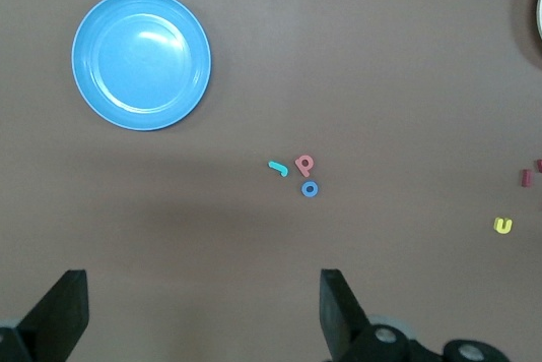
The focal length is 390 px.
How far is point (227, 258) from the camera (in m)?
0.63
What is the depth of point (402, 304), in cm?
64.8
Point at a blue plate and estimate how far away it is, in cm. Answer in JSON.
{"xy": [141, 52], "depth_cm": 58.3}
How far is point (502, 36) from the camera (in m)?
0.59
